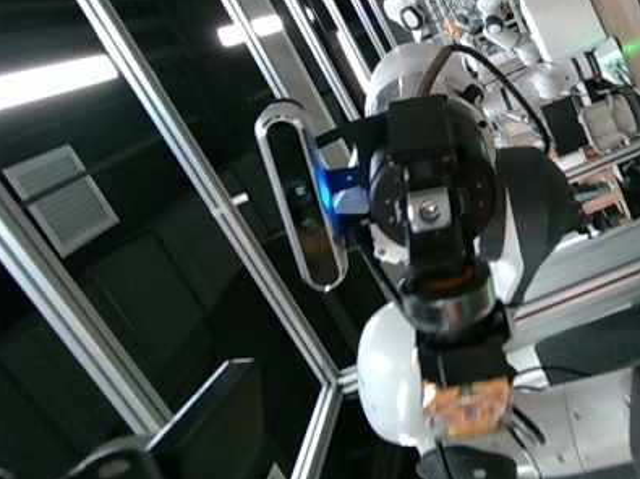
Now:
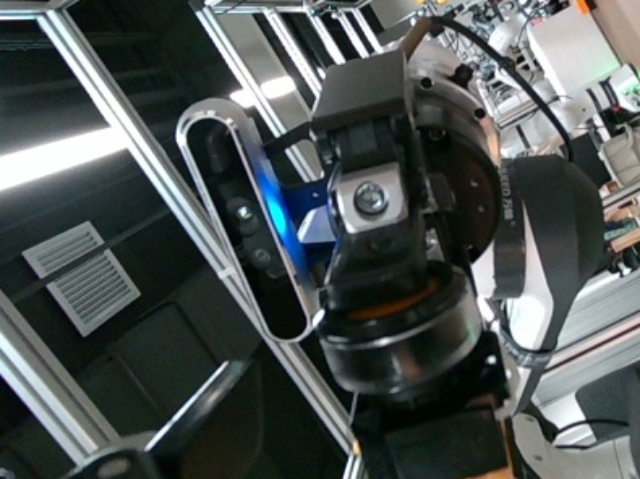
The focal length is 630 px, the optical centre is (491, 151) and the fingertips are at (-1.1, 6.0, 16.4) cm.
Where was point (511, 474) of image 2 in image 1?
[506, 380]
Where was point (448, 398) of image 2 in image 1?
[475, 336]
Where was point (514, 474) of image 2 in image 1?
[508, 381]
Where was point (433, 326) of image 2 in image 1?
[470, 296]
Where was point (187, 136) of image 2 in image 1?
[266, 133]
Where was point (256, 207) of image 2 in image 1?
[310, 188]
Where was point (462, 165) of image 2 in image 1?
[473, 173]
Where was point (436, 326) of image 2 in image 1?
[472, 296]
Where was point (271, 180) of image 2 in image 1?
[321, 167]
